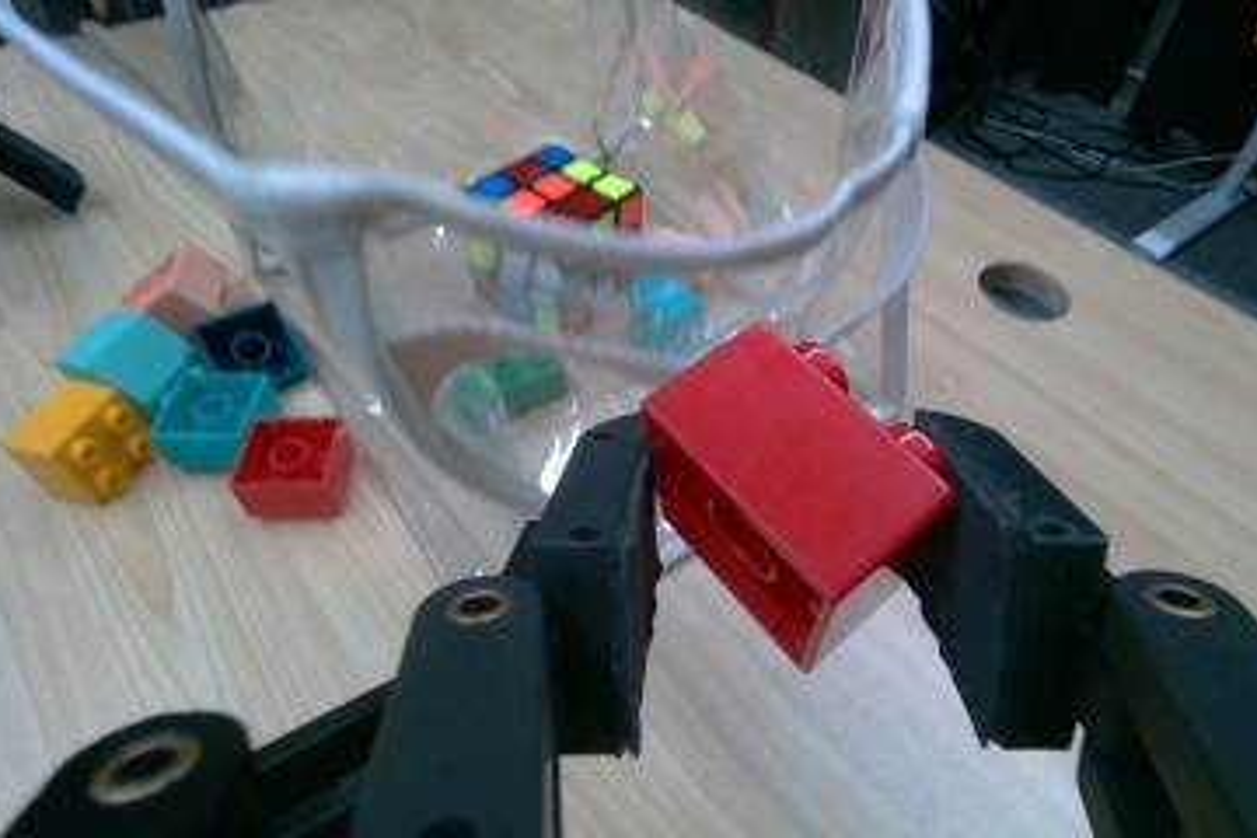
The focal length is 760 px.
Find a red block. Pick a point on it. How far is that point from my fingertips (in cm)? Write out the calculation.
Where the fingertips would meet: pixel (781, 464), depth ≈ 11.2 cm
Red block: pixel (801, 497), depth ≈ 8.3 cm
Ahead = object depth - fingertip depth = 8.3 - 11.2 = -2.9 cm
Right of the fingertips ≈ 0.0 cm
Down from the fingertips ≈ 0.2 cm
Distance = sqrt(ahead^2 + right^2 + down^2) = sqrt((-2.9)^2 + 0.0^2 + 0.2^2) = 2.9 cm
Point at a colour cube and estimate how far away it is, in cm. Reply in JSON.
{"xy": [605, 207], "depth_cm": 32.5}
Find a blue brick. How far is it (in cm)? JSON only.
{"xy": [127, 354], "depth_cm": 28.6}
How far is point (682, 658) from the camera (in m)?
0.256
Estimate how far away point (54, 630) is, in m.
0.243
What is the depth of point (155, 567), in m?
0.260
